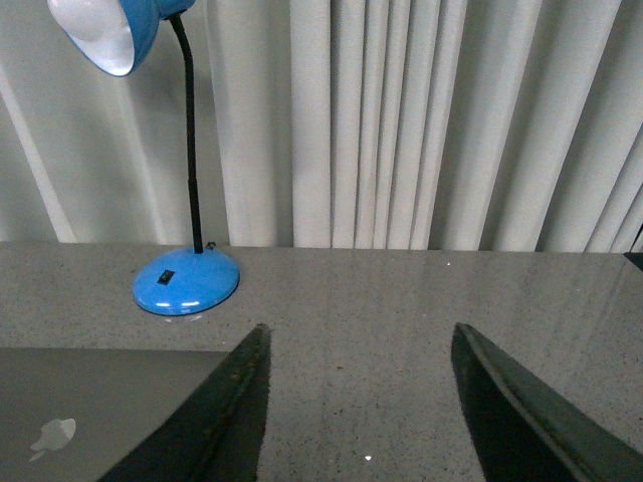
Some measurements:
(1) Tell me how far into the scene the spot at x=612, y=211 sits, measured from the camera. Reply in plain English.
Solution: Seen from the camera, the spot at x=612, y=211 lies at a depth of 59.7cm.
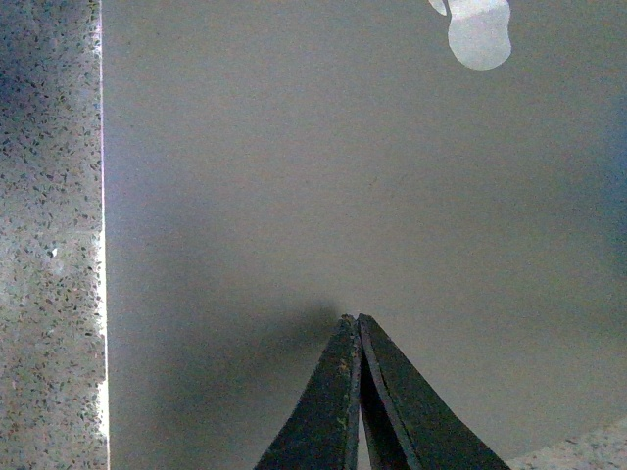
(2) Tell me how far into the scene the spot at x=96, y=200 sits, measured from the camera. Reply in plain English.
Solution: Seen from the camera, the spot at x=96, y=200 lies at a depth of 17.2cm.
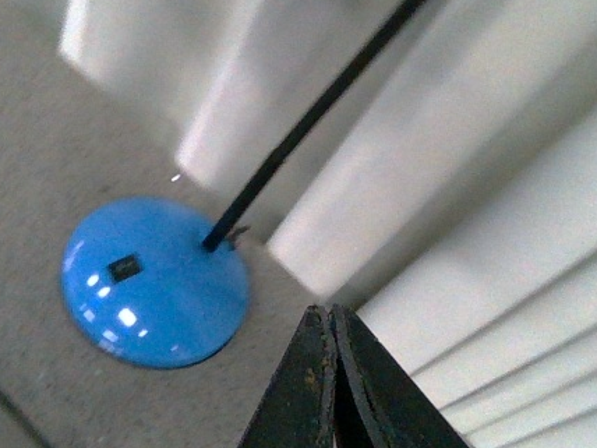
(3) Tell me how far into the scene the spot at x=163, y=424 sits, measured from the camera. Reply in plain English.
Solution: Seen from the camera, the spot at x=163, y=424 lies at a depth of 35.6cm.
